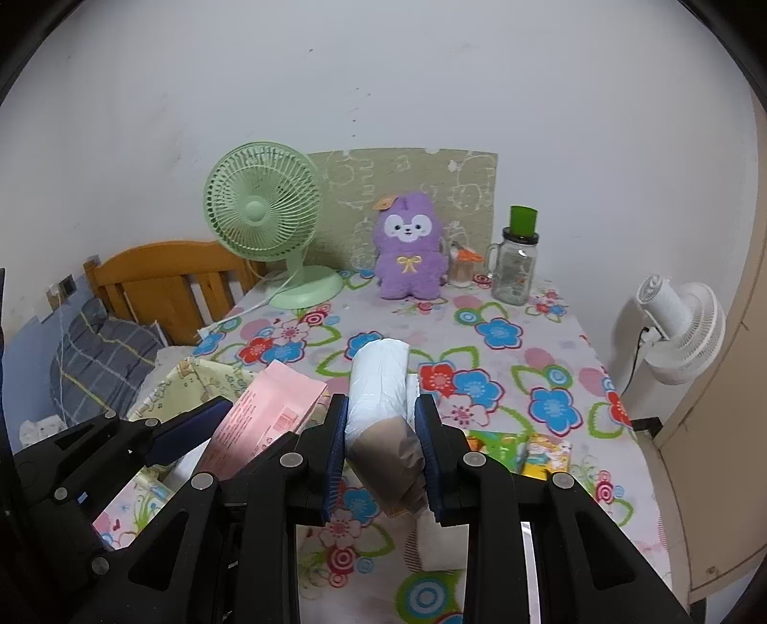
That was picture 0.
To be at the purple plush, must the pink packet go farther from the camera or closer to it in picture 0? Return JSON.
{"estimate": "farther"}

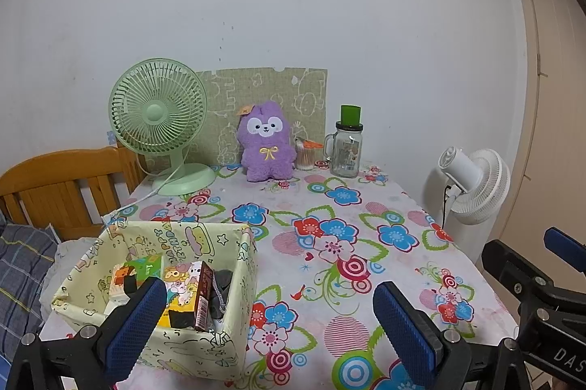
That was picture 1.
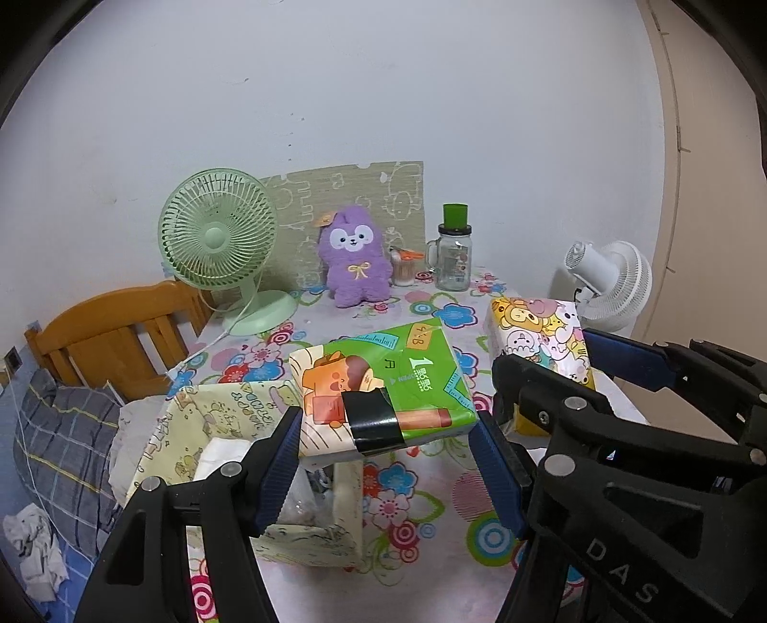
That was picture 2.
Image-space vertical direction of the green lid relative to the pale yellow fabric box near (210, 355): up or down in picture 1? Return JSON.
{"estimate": "up"}

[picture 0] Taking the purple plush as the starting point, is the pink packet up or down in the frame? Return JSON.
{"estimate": "down"}

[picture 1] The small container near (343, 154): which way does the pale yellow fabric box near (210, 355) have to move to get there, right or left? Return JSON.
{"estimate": "right"}

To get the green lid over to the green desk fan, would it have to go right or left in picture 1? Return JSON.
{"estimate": "left"}

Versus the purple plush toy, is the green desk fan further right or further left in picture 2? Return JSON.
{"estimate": "left"}

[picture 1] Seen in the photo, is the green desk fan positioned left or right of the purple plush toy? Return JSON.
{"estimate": "left"}

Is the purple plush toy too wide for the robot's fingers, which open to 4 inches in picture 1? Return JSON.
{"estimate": true}

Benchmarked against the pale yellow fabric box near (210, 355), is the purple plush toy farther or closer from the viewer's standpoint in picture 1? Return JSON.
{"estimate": "farther"}

